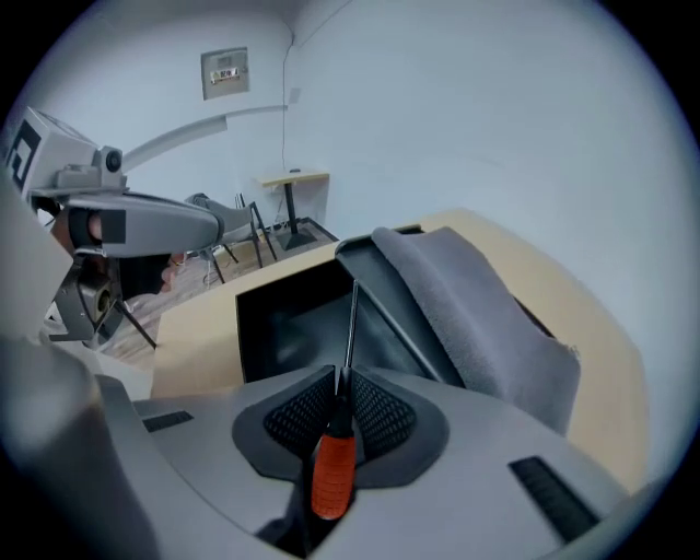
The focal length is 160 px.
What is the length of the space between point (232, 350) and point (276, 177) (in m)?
1.668

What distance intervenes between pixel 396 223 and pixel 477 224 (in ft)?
1.794

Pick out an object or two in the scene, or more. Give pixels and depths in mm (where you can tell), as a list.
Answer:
- screwdriver (334, 470)
- open black drawer (295, 316): 206 mm

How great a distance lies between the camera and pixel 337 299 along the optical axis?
22.5 cm

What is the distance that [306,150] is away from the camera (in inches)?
54.77

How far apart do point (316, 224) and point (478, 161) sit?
5.789 feet

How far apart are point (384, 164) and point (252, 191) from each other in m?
1.633

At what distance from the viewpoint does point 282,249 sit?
170.0cm

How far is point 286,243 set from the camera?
1773mm

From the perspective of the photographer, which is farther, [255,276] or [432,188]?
[432,188]

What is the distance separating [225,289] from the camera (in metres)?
0.256

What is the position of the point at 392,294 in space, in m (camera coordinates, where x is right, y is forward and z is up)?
(0.040, 0.158, -0.013)

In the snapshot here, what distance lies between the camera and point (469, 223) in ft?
1.579

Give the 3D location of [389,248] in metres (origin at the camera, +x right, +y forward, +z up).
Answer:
(0.044, 0.180, 0.036)

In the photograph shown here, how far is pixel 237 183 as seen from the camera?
1.494m

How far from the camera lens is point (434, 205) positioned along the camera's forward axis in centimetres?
71.6

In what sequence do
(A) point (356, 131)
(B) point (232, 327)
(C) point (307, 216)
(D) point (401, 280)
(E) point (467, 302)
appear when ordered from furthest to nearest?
1. (C) point (307, 216)
2. (A) point (356, 131)
3. (B) point (232, 327)
4. (D) point (401, 280)
5. (E) point (467, 302)

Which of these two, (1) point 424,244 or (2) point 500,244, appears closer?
(1) point 424,244
